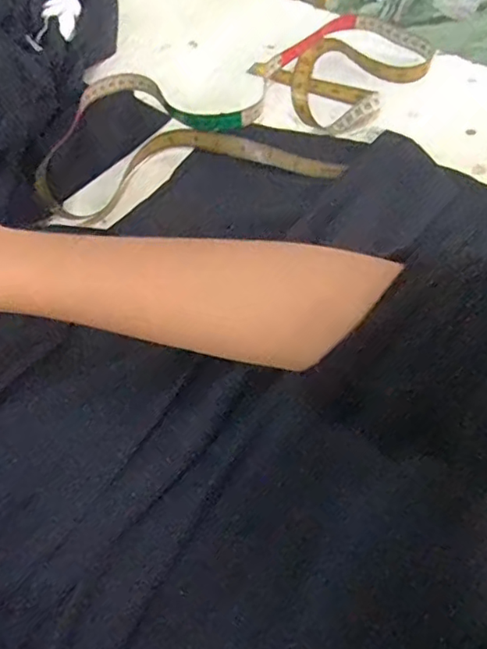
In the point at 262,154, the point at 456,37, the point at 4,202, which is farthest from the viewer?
the point at 456,37

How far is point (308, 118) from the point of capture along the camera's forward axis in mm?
513

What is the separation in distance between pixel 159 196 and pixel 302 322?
0.278 metres

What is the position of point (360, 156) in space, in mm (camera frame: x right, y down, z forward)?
(105, -150, 494)

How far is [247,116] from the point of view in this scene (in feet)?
1.683

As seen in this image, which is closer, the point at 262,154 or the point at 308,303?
the point at 308,303

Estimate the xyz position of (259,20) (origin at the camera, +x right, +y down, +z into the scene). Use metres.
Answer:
(0.018, -0.342, 0.624)

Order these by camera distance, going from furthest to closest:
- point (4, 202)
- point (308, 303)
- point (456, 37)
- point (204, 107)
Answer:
point (456, 37) → point (204, 107) → point (4, 202) → point (308, 303)

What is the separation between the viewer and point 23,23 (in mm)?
603

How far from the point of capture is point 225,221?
0.482m

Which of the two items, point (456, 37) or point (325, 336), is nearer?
point (325, 336)

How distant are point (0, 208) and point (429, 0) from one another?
0.597 m

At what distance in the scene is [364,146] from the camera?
0.501 meters

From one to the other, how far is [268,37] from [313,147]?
182 mm

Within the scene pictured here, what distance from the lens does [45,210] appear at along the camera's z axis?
0.465 meters

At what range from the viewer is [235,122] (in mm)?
506

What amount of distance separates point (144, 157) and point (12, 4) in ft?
0.907

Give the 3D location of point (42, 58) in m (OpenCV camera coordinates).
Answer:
(-0.208, -0.276, 0.576)

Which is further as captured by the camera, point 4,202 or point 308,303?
point 4,202

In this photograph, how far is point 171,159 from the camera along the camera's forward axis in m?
0.505

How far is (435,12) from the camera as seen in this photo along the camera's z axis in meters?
0.689

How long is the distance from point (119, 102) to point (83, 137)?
0.174 feet

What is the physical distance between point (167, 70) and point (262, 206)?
23.4 centimetres
